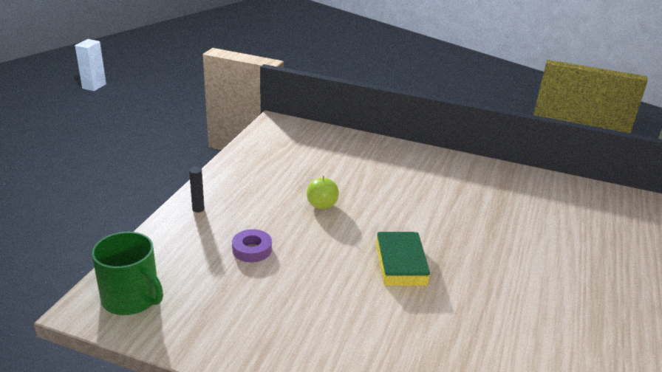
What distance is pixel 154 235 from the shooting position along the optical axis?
1.13 metres

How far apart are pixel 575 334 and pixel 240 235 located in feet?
1.83

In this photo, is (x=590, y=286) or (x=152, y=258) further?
(x=590, y=286)

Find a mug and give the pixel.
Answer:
(128,280)

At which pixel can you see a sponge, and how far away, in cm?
[402, 259], 106.0 cm

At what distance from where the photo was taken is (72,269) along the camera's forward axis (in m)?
2.33

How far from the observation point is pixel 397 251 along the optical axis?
3.537 ft

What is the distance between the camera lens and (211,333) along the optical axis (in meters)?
0.94

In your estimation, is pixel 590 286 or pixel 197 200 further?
pixel 197 200

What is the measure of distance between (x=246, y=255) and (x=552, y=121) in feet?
2.30

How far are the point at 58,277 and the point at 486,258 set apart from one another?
1718 mm

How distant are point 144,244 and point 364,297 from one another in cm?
34.9

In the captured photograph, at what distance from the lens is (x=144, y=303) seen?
966mm

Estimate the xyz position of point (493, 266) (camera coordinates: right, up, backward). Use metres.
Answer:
(0.276, -0.136, -1.102)

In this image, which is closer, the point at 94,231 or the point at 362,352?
the point at 362,352

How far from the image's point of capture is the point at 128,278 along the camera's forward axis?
0.93 m

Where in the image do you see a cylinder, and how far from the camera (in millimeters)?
[196,189], 1166 millimeters

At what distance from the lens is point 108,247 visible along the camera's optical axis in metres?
0.98

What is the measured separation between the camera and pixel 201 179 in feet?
3.81

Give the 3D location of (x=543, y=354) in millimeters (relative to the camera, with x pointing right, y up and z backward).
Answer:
(306, -243, -935)
